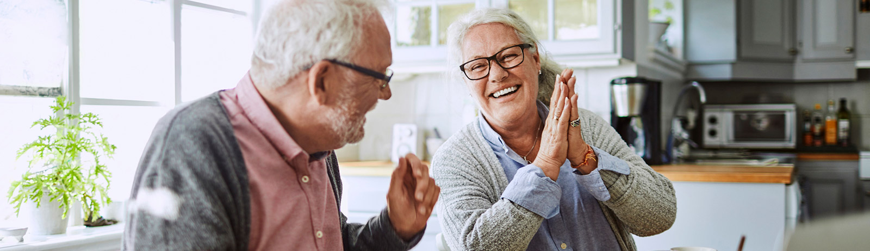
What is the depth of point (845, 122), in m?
4.586
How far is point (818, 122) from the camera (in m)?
4.684
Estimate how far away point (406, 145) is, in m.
3.393
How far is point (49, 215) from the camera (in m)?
2.047
